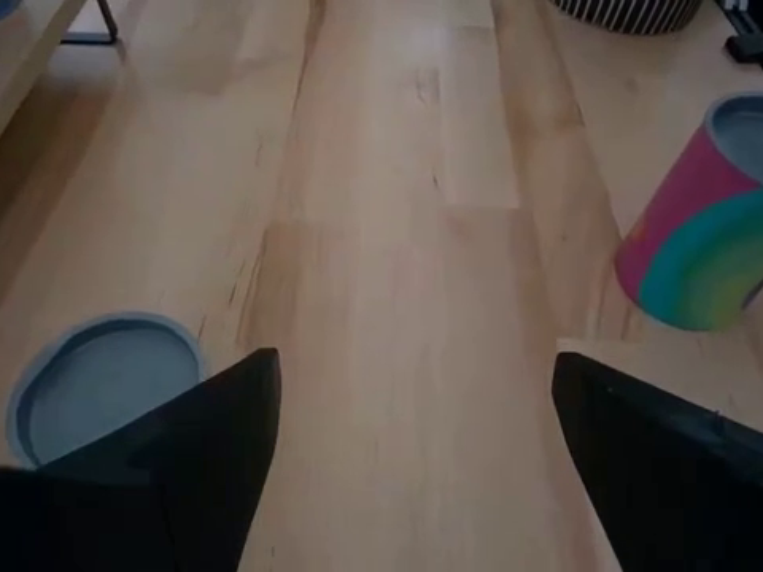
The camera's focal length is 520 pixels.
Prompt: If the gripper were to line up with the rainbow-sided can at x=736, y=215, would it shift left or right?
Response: Should be right.

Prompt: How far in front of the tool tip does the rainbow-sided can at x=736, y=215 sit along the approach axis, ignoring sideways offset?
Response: Something like 8.9 centimeters.

